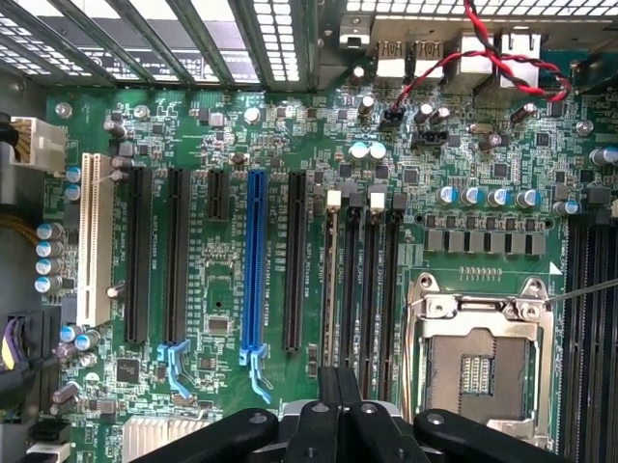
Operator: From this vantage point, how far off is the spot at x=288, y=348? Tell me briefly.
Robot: I'd estimate 19.3cm.
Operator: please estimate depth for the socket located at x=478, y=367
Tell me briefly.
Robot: The camera is 19.4cm from the socket located at x=478, y=367.
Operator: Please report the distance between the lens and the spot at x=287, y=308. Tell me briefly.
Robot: It's 19.7cm away.
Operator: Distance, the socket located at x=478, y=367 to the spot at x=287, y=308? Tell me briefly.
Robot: They're about 10.3cm apart.
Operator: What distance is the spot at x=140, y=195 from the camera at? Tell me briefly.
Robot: It's roughly 19.4cm from the lens.
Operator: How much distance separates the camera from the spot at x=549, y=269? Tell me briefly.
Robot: 19.5cm.
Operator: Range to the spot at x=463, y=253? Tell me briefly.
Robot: The spot at x=463, y=253 sits about 19.6cm away.
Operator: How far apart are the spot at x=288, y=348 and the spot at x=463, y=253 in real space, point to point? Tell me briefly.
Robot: Around 10.3cm.
